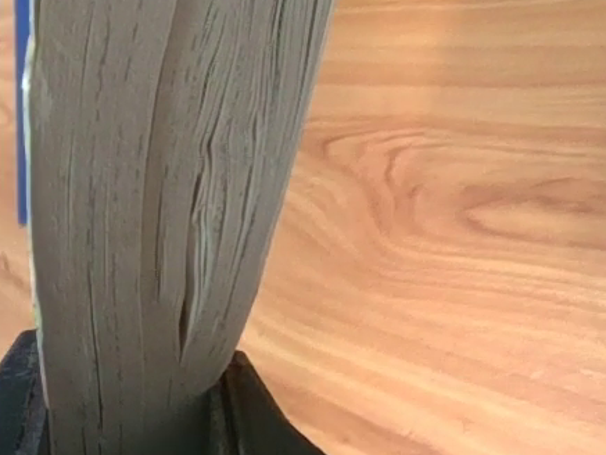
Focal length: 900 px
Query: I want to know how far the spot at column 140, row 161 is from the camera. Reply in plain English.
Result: The spot at column 140, row 161 is at a depth of 3.7 inches.
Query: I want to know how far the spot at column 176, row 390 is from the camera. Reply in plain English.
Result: The spot at column 176, row 390 is at a depth of 4.3 inches.
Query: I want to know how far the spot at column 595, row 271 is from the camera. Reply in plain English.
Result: The spot at column 595, row 271 is at a depth of 11.3 inches.
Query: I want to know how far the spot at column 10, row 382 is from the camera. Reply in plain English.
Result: The spot at column 10, row 382 is at a depth of 4.5 inches.
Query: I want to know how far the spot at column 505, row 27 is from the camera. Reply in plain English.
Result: The spot at column 505, row 27 is at a depth of 12.7 inches.
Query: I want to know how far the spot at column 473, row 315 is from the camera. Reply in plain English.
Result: The spot at column 473, row 315 is at a depth of 12.6 inches.
